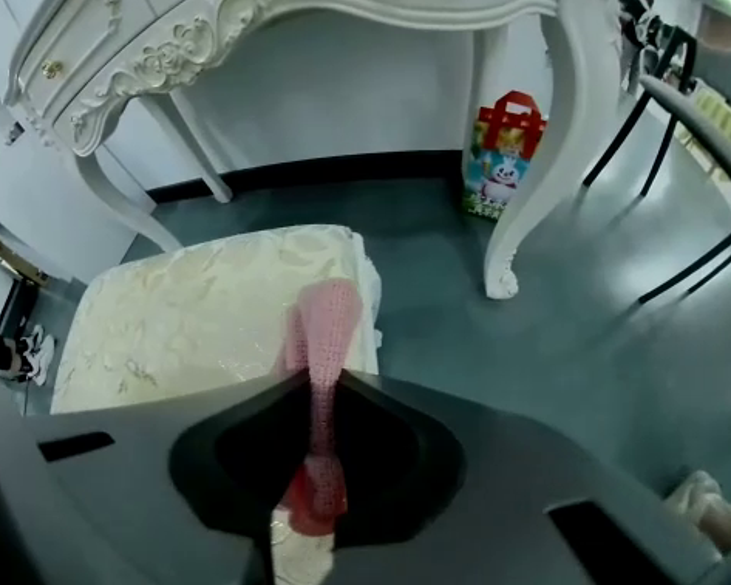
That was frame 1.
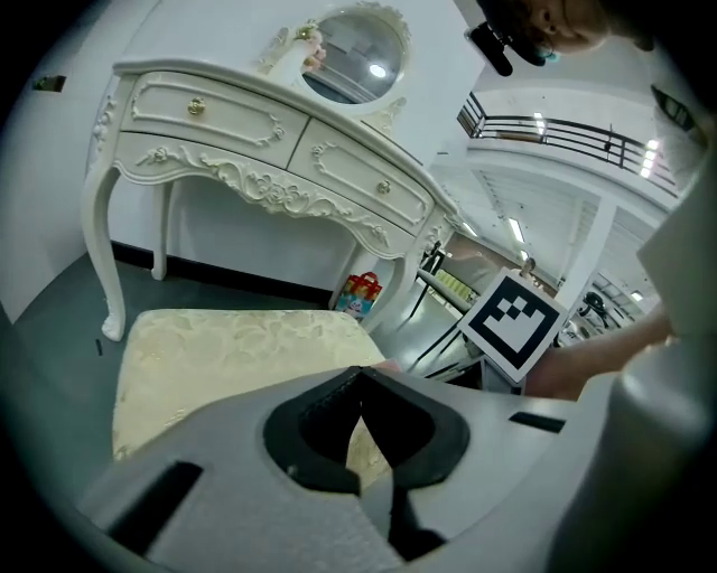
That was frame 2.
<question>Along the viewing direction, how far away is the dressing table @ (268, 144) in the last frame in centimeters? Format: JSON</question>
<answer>{"result_cm": 24.3}</answer>
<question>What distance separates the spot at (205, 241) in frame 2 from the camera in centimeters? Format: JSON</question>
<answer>{"result_cm": 60.1}</answer>
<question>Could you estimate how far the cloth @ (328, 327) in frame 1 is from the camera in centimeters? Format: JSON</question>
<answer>{"result_cm": 10.3}</answer>
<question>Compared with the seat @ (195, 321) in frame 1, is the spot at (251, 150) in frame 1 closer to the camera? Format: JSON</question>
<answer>{"result": false}</answer>
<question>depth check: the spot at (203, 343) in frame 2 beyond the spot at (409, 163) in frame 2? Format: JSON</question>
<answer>{"result": false}</answer>
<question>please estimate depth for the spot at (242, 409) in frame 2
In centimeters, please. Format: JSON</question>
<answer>{"result_cm": 5.4}</answer>
